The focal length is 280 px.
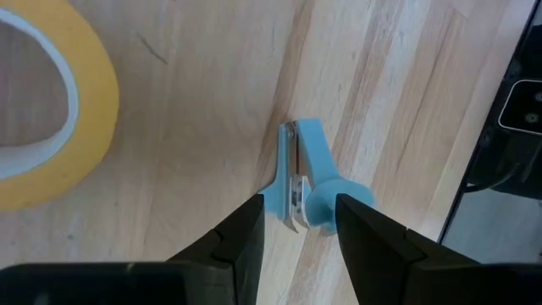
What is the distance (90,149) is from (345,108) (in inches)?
4.89

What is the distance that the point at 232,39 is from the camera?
11.2 cm

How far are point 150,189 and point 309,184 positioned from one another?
2.63 inches

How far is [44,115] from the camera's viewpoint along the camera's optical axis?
8.8cm

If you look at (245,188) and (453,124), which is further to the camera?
(453,124)

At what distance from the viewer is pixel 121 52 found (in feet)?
0.308

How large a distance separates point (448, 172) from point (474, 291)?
0.239m

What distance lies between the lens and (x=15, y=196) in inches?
2.82

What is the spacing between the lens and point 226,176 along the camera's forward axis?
0.129m

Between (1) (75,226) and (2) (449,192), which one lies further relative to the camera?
(2) (449,192)

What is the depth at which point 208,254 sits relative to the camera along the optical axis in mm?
61

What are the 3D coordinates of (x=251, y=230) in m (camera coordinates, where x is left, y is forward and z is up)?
(0.006, 0.074, -0.020)

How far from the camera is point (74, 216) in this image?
10.1 cm

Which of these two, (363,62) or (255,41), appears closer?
(255,41)

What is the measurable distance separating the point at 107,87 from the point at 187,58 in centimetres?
3.8

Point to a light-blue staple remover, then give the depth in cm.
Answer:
[302, 173], 12.3 cm

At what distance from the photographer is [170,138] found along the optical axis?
0.111 m

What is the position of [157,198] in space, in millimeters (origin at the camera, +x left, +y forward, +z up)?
(49, 116, -18)
